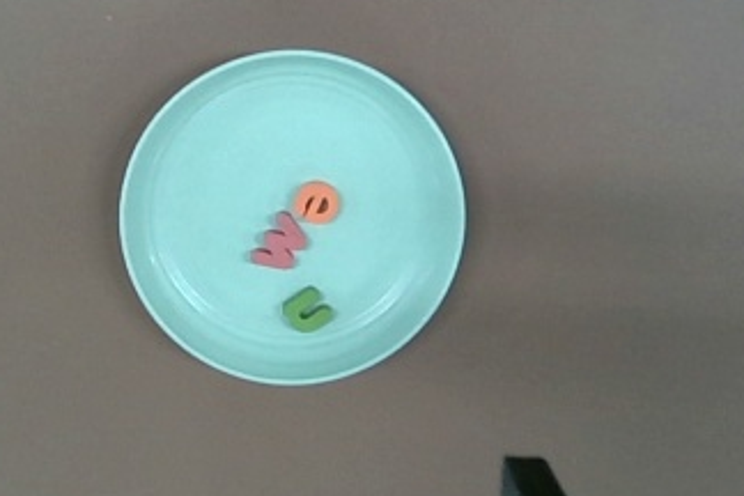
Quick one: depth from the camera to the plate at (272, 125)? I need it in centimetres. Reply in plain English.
The distance from the camera to the plate at (272, 125) is 51.9 centimetres.

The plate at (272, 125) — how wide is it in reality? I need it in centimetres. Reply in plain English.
The plate at (272, 125) has a width of 20.2 centimetres.

